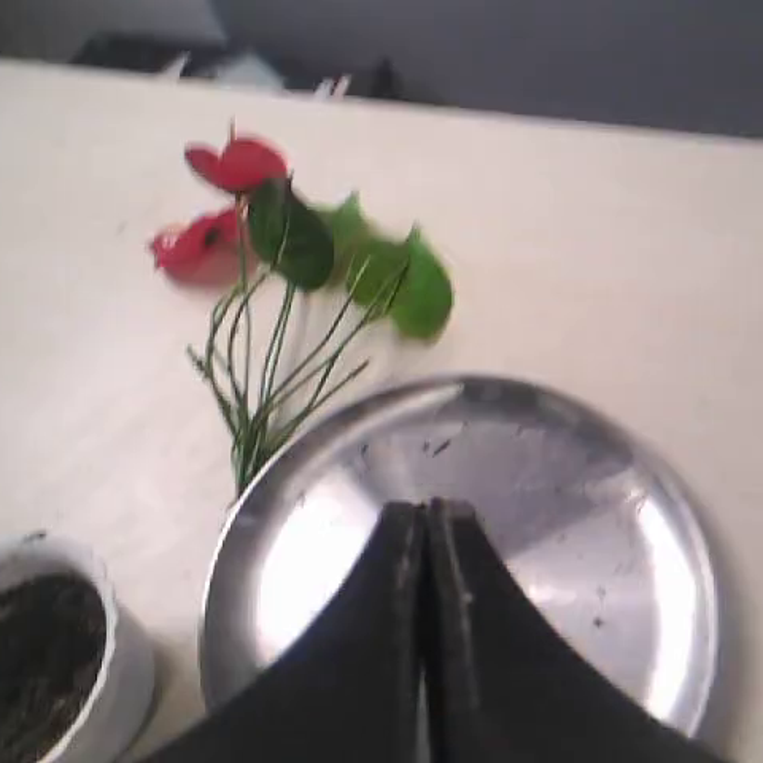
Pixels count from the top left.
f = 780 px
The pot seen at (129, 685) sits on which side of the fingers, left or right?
To center on the pot seen at (129, 685), the arm must translate left.
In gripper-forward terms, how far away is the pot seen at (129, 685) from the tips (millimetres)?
Along the tool axis, the pot seen at (129, 685) sits beyond the tool tip by 193mm.
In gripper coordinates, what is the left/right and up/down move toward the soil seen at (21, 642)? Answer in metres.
The alignment correction needed for the soil seen at (21, 642) in gripper coordinates is 0.195m to the left and 0.195m down.
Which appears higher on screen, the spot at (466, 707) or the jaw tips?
The jaw tips are higher in the image.
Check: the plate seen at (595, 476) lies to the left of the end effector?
no
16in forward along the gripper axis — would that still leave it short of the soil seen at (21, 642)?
no
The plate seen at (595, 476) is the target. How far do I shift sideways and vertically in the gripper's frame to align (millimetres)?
Aligning the claw with the plate seen at (595, 476) in the tool frame takes 92mm to the right and 143mm down.
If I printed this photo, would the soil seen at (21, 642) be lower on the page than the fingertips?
Yes.
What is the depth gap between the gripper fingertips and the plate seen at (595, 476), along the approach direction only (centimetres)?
Depth-wise, along the approach, the plate seen at (595, 476) lies in front of the fingers by 27.3cm.
